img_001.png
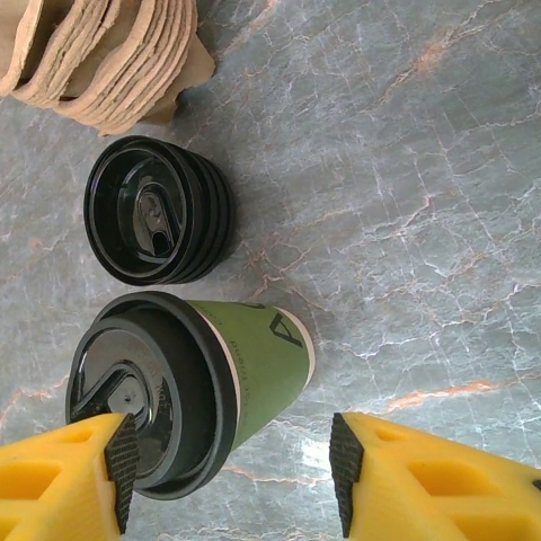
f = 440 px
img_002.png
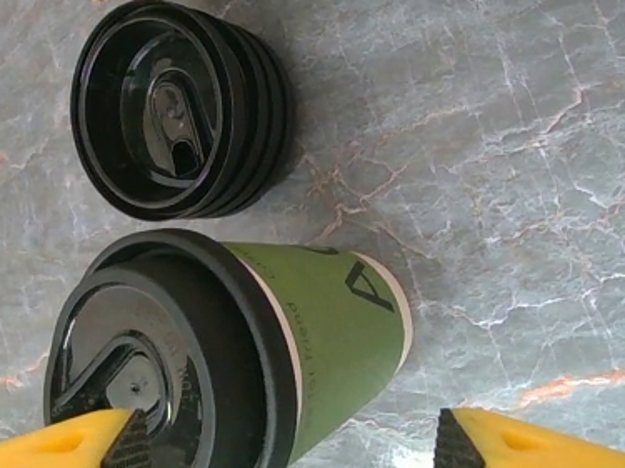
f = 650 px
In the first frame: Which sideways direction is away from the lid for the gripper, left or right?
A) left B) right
B

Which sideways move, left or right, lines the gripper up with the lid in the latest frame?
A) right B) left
B

